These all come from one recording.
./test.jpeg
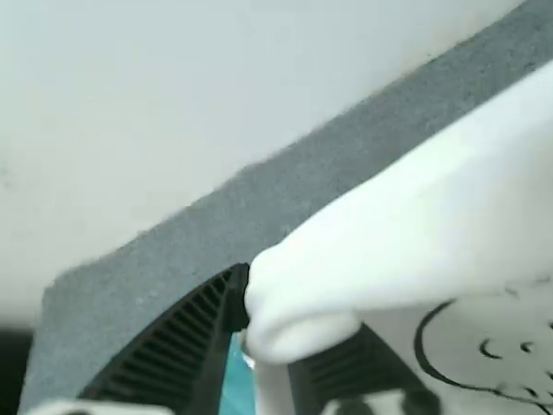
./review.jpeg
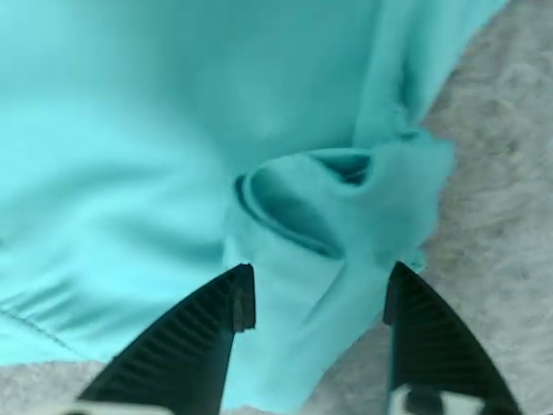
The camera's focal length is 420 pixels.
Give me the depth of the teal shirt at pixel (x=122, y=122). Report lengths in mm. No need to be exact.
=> 140 mm.
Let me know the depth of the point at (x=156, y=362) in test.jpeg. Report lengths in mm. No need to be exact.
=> 90 mm or so.
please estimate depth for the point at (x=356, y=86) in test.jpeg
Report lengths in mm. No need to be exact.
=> 544 mm, roughly.
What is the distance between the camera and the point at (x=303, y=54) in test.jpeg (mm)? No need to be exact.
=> Estimated at 507 mm.
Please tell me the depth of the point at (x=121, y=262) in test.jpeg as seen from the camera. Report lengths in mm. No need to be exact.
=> It's about 613 mm away.
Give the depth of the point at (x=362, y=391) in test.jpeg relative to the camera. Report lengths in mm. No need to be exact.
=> That's 84 mm.
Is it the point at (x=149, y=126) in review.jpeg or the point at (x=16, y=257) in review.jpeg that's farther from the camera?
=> The point at (x=16, y=257) in review.jpeg.
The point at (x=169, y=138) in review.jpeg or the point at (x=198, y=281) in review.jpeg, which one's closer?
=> It's the point at (x=169, y=138) in review.jpeg.
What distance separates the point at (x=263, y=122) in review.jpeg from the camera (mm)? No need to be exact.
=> About 142 mm from the camera.
